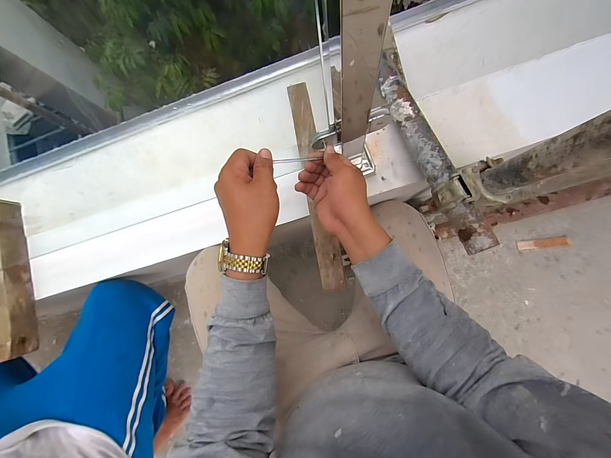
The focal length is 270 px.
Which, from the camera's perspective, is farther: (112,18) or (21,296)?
(112,18)

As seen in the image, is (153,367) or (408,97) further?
(153,367)

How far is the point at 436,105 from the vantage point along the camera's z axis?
525 millimetres

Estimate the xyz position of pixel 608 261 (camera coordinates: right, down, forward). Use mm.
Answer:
(813, 86, 713)

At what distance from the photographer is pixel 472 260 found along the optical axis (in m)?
0.765

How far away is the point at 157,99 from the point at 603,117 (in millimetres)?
2320

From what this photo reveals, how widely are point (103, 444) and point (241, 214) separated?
1.845 ft

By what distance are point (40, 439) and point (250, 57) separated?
251.2cm

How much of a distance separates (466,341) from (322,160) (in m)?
0.292

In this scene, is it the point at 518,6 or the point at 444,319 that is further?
the point at 518,6

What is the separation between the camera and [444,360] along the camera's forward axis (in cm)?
30.5

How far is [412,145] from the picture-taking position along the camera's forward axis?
48.0 centimetres

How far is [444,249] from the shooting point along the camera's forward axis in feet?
2.536

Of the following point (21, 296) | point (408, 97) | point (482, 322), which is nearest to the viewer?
point (408, 97)

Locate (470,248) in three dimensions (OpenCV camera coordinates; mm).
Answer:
(264, 31, 424)

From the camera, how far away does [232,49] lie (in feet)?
7.145

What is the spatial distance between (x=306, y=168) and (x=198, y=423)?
1.091 ft

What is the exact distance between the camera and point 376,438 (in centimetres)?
27.0

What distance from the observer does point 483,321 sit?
0.755 metres

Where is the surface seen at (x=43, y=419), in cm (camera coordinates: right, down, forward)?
(-52.2, 37.9, 53.0)

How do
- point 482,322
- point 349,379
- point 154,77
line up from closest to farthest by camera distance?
point 349,379, point 482,322, point 154,77

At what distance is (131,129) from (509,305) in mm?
1462

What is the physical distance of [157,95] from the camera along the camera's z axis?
6.331 ft
